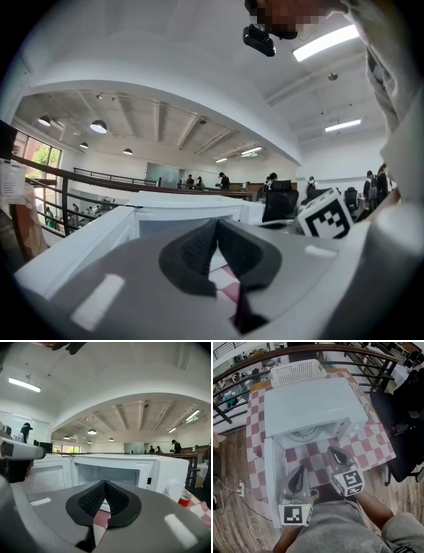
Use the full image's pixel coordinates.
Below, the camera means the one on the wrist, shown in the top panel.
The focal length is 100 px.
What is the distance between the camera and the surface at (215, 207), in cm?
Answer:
That's 30.1 cm.
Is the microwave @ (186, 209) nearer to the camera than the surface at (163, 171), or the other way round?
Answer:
The microwave @ (186, 209) is nearer the lens.
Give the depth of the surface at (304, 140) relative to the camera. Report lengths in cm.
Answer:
It's 382.4 cm away.
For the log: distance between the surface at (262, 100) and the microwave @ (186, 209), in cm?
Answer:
Just about 332.5 cm.
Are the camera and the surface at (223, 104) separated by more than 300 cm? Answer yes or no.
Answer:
no
